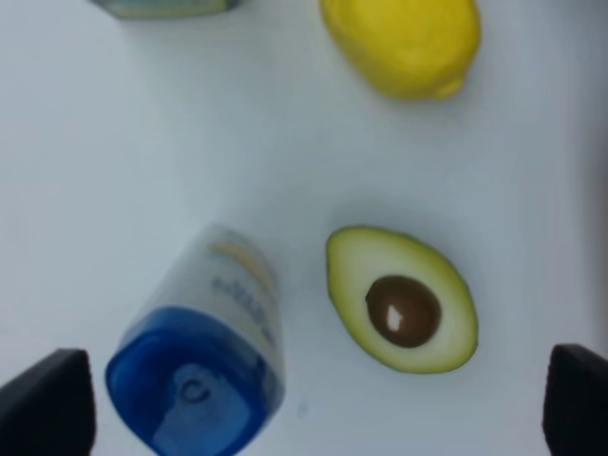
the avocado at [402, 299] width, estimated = 6.9 cm
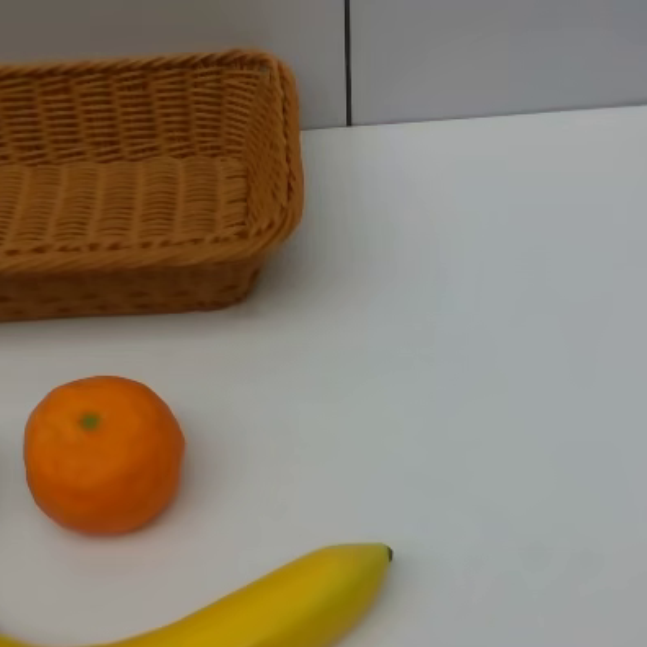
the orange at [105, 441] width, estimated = 6.9 cm
